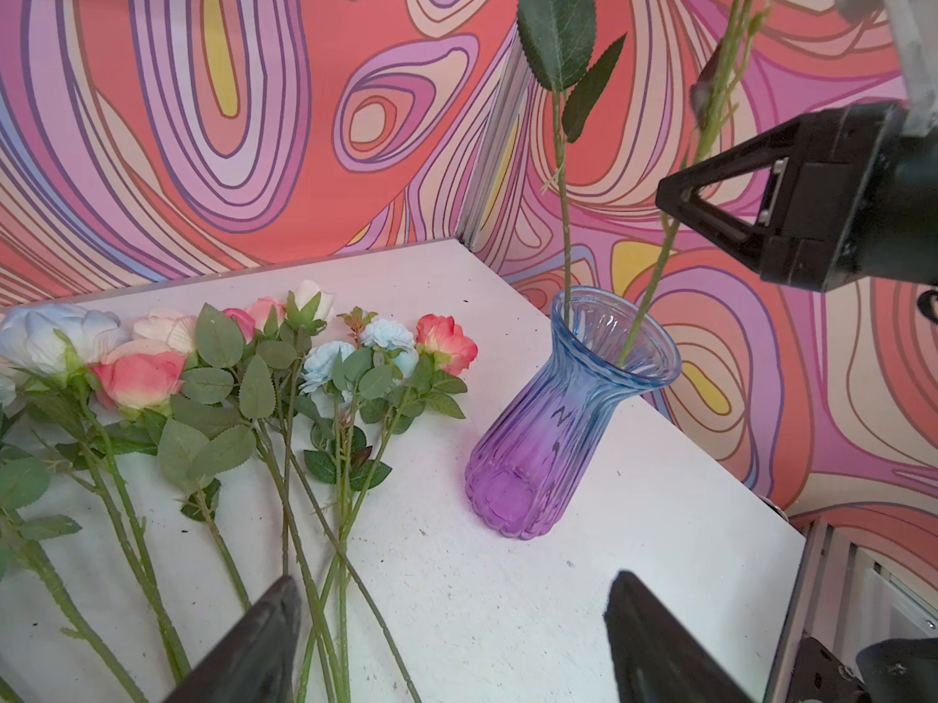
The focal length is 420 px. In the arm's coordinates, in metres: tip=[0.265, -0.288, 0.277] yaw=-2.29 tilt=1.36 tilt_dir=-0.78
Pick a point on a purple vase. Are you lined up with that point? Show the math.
Purple vase: pixel (531, 455)
Spot straight below the gripper: below the image
Gap right in the image ~ 0.123 m
Gap up in the image ~ 0.189 m
Image right, in the arm's axes = (cos(yaw), sin(yaw)) = (cos(-2.29), sin(-2.29)) = (-0.659, -0.752)
Image up, in the arm's axes = (-sin(yaw), cos(yaw)) = (0.752, -0.659)
Move = gap right * image right + gap up * image up = 0.123 * (-0.659, -0.752) + 0.189 * (0.752, -0.659) = (0.061, -0.217) m
New position = tip + move = (0.265, -0.288) + (0.061, -0.217) = (0.326, -0.505) m
Length of the move = sqrt(0.061**2 + (-0.217)**2) = 0.225 m
Lined up (within 0.02 m)? 0.225 >= 0.02, so no
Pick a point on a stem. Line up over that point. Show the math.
Stem: pixel (213, 530)
Spot straight below the gripper: below the image
Gap right in the image ~ -0.116 m
Gap up in the image ~ 0.137 m
Image right, in the arm's axes = (cos(yaw), sin(yaw)) = (cos(-2.29), sin(-2.29)) = (-0.659, -0.752)
Image up, in the arm's axes = (-sin(yaw), cos(yaw)) = (0.752, -0.659)
Move = gap right * image right + gap up * image up = -0.116 * (-0.659, -0.752) + 0.137 * (0.752, -0.659) = (0.179, -0.003) m
New position = tip + move = (0.265, -0.288) + (0.179, -0.003) = (0.444, -0.291) m
Length of the move = sqrt(0.179**2 + (-0.003)**2) = 0.179 m
Lined up to begin with (within 0.02 m)? 0.179 >= 0.02, so no
